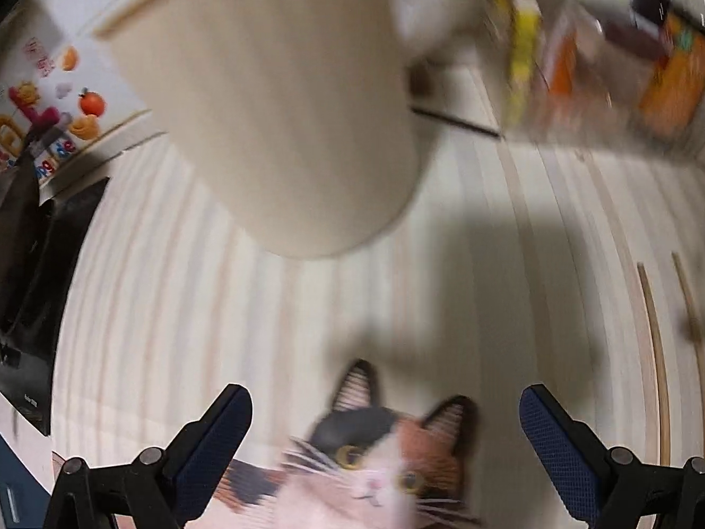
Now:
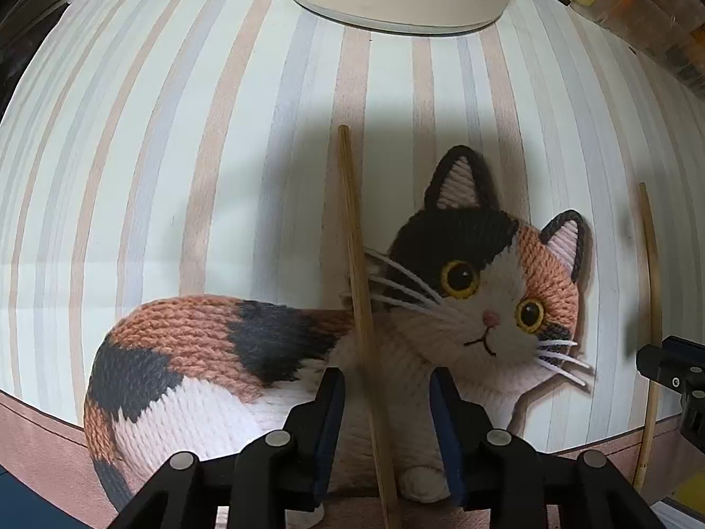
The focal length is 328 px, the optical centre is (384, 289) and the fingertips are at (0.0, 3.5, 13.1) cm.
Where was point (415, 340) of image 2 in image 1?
[324, 493]
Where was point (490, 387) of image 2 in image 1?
[379, 527]
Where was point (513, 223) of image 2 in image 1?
[392, 416]
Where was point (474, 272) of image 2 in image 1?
[361, 453]
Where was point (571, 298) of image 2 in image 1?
[450, 468]
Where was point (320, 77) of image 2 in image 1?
[267, 312]
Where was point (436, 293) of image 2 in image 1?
[335, 466]
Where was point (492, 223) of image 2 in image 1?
[376, 417]
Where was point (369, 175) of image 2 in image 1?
[294, 388]
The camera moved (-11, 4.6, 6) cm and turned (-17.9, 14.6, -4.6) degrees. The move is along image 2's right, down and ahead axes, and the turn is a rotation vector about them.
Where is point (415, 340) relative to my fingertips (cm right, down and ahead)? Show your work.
Match in image 1: (324, 493)
Lens distortion: too large to triangulate
Depth ≈ 13.7 cm
Right of the camera = (x − centre x) × depth / focal length = (415 − 384) × 13.7 / 328 = 1.3 cm
Down from the camera = (y − centre y) × depth / focal length = (340 − 289) × 13.7 / 328 = 2.1 cm
Offset = (right, down, depth) − fingertips = (1.3, 2.1, 13.7) − (0.0, 3.5, 13.1) = (1.3, -1.4, 0.6) cm
Between the fingers? maybe
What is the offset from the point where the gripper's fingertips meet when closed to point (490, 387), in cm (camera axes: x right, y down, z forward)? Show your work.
Match in image 1: (379, 527)
Lens distortion: noticeable, but triangulation still works here
Corrected for the turn = (379, 527) rotated by (17.9, -14.6, 4.6) degrees = (287, 398)
Shift in x = 287 − 490 = -203 px
Pixels from centre = 287 − 384 = -97 px
Depth = (focal length × move right − pixels from centre × move ahead) / shift = (328 × (-11) − (-97) × 6) / (-203) = (-3608 − (-582)) / (-203) = -3026 / (-203) = 14.9 cm
Right of the camera ≈ 5.1 cm
Down from the camera ≈ 4.7 cm
Offset = (right, down, depth) − fingertips = (5.1, 4.7, 14.9) − (0.0, 3.5, 13.1) = (5.1, 1.2, 1.8) cm
Between the fingers? no
